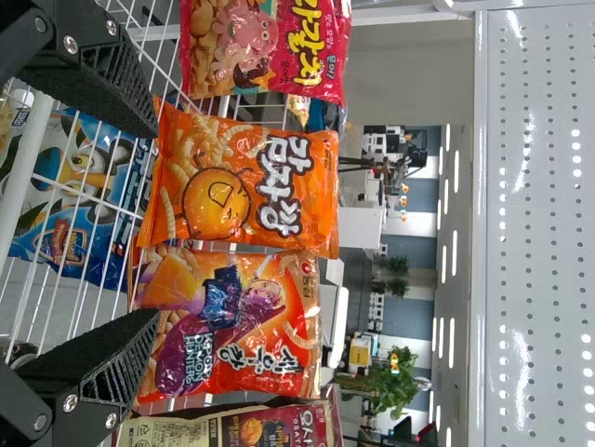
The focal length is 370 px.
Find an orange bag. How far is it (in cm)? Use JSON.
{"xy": [234, 182], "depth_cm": 40.3}
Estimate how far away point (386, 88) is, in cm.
210.5
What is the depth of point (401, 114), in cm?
227.7
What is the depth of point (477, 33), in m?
0.47
